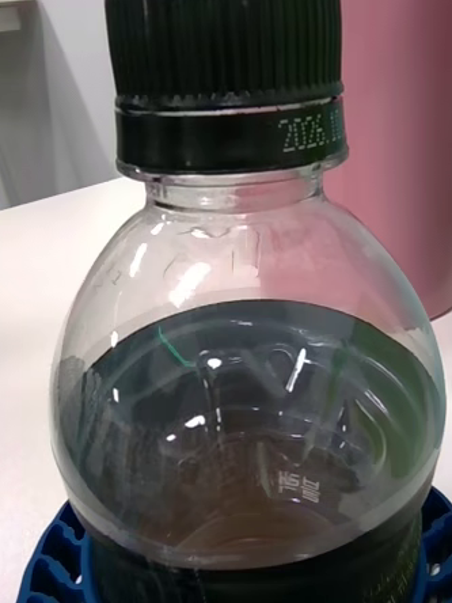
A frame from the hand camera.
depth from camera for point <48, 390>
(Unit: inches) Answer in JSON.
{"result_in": 13.1}
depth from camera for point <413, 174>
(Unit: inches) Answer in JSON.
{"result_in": 11.3}
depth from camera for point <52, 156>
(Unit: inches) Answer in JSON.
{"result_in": 65.8}
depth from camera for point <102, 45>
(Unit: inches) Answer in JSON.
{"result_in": 41.6}
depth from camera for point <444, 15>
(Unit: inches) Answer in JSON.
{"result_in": 10.0}
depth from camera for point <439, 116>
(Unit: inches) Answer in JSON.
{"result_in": 10.8}
